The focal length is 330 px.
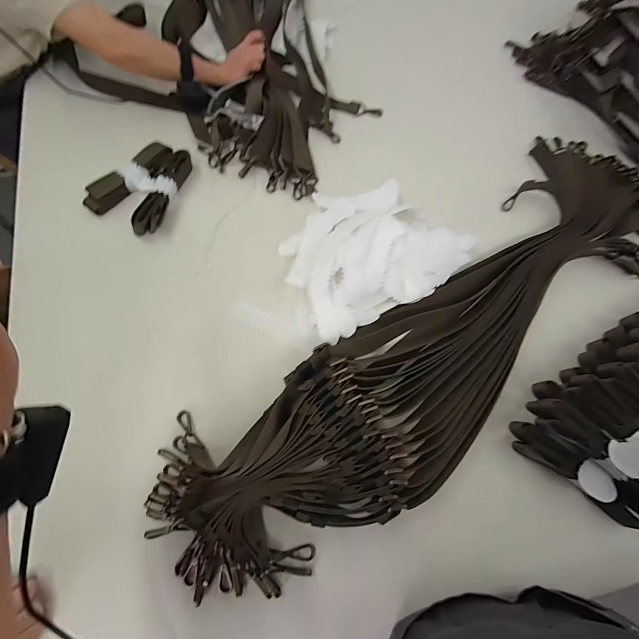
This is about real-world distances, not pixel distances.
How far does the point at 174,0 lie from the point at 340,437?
117.8cm

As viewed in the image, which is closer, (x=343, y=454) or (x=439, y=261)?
(x=343, y=454)

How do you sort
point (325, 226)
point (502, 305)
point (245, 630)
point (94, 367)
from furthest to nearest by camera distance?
point (325, 226) > point (502, 305) > point (94, 367) > point (245, 630)

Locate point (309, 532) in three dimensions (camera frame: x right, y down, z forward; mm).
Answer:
(-13, 292, 452)

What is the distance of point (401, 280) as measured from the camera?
1.948 feet

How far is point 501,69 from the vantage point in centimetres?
86.0

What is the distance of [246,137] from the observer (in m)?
0.677

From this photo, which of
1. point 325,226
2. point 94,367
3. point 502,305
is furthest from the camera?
point 325,226

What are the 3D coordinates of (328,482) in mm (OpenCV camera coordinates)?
(12, 216, 439)

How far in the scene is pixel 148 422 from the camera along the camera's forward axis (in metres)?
0.482

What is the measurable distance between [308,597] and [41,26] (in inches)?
42.97

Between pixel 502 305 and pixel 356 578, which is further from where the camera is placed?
pixel 502 305

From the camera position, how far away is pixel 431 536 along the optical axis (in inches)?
18.21

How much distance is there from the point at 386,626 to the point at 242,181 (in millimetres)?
763

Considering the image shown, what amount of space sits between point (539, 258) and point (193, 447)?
64.1cm

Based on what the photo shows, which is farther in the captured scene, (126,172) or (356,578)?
(126,172)

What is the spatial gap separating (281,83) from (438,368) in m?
0.721

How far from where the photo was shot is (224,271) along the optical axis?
1.969 feet

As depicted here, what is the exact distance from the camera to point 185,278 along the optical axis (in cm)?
59.4

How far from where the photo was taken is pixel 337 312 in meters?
0.564

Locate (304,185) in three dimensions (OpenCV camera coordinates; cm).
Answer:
(-3.1, -27.5, 67.6)

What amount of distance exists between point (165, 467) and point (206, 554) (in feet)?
0.424

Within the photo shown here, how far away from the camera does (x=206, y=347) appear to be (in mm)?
541
